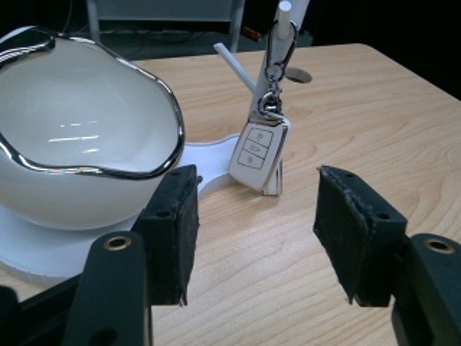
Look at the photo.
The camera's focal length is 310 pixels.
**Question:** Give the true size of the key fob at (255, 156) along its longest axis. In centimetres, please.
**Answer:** 5.8 cm

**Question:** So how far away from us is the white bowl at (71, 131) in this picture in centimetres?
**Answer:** 24.5 cm

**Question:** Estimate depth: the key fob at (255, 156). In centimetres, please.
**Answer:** 25.9 cm

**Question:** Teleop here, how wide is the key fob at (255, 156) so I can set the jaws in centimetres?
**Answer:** 3.9 cm

